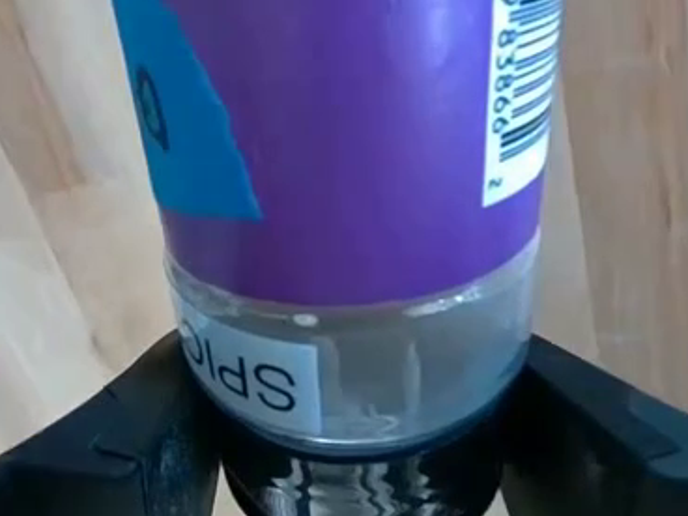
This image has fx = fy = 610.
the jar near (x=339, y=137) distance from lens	5 centimetres
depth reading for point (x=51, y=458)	6 centimetres
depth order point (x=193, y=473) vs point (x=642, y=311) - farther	Point (x=642, y=311)
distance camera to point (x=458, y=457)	8 centimetres
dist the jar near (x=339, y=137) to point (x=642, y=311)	16 centimetres
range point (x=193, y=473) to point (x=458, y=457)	3 centimetres
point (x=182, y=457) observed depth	7 centimetres
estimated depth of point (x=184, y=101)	6 centimetres
